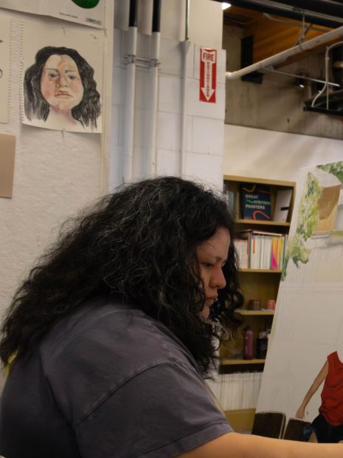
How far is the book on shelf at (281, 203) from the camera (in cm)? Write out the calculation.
Endpoints: (285, 188), (280, 222)
Physical span ≈ 28.7 cm
Apparent span = sqrt((285 - 280)^2 + (222 - 188)^2) = 34 px
Focal length ≈ 710 px
Depth = focal length * physical span / apparent span = 710 * 28.7 / 34 = 599.3 cm
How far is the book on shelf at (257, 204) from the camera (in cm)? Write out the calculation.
Endpoints: (255, 183), (255, 220)
Physical span ≈ 30.6 cm
Apparent span = 220 - 183 = 37 px
Depth = focal length * physical span / apparent span = 710 * 30.6 / 37 = 587.2 cm
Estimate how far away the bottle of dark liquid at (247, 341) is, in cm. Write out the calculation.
Endpoints: (248, 327), (248, 359)
Physical span ≈ 26.6 cm
Apparent span = 359 - 327 = 32 px
Depth = focal length * physical span / apparent span = 710 * 26.6 / 32 = 590.2 cm
